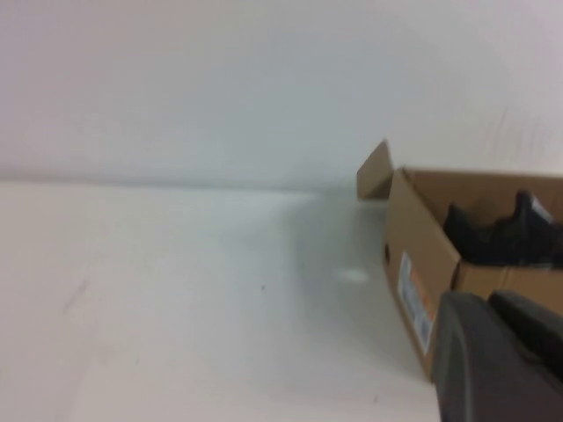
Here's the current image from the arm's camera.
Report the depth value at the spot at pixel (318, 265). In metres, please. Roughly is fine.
0.63
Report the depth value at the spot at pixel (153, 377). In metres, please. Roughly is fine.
0.44
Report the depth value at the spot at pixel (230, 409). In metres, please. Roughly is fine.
0.42
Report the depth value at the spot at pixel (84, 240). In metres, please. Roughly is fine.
0.64
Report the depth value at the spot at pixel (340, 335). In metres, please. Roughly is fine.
0.51
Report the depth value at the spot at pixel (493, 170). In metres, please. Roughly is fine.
0.83
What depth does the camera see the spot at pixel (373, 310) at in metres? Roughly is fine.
0.55
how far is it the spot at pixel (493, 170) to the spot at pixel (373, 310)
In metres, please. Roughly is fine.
0.41
